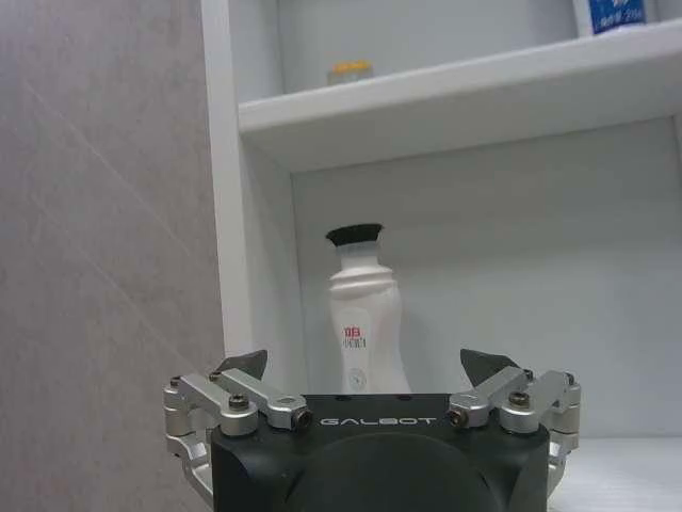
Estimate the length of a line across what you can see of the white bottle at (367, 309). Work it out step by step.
Real size ≈ 4.1 cm
Endpoints: (330, 314), (401, 306)
Size in pixels = √((401 − 330)² + (314 − 306)²) = 71 px
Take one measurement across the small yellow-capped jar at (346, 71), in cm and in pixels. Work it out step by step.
Real size ≈ 3.1 cm
Endpoints: (327, 75), (371, 67)
Size in pixels = √((371 − 327)² + (75 − 67)²) = 45 px
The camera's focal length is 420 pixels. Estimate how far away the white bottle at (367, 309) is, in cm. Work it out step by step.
Distance = focal length × real size / size in pixels = 420 × 4.1 / 71 = 24.3 cm
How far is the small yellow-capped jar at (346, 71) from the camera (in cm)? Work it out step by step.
Distance = focal length × real size / size in pixels = 420 × 3.1 / 45 = 28.9 cm
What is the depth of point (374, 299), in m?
0.233
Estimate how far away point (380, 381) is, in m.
0.228
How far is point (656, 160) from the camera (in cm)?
27.9
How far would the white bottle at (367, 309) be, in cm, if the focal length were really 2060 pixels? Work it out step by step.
Distance = focal length × real size / size in pixels = 2060 × 4.1 / 71 = 119.0 cm
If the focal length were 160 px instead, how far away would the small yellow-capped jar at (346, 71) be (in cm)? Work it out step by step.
Distance = focal length × real size / size in pixels = 160 × 3.1 / 45 = 11.0 cm
